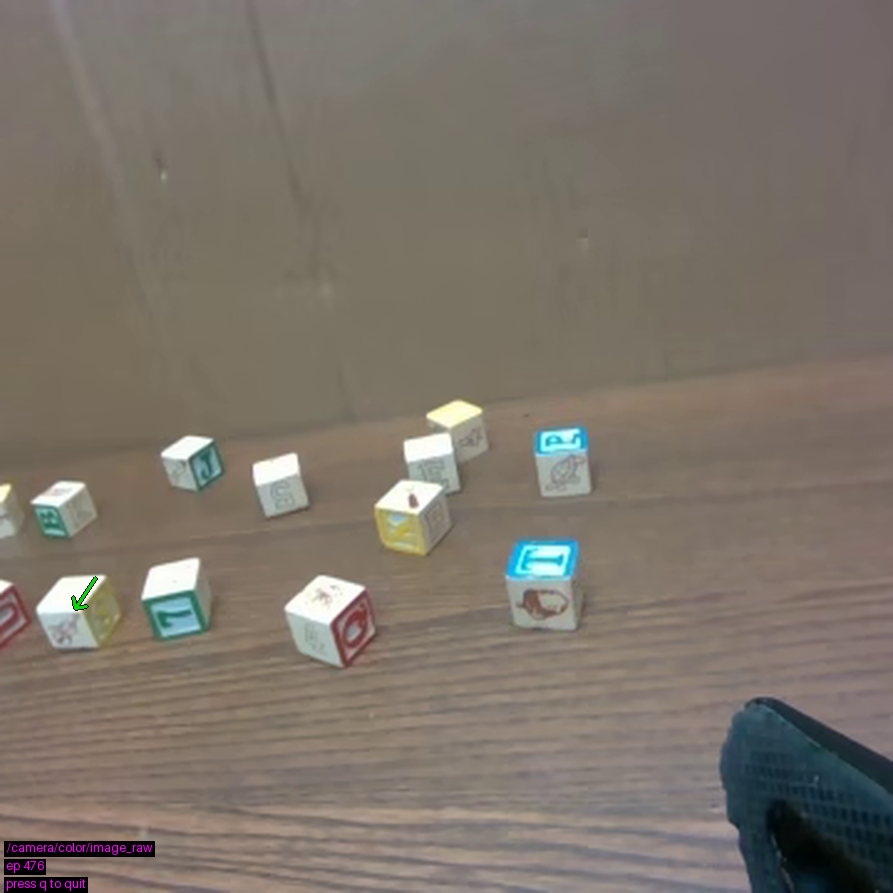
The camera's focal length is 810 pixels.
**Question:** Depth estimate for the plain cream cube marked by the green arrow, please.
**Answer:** 17.5 in

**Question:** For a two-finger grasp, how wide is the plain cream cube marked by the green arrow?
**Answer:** 1.8 in

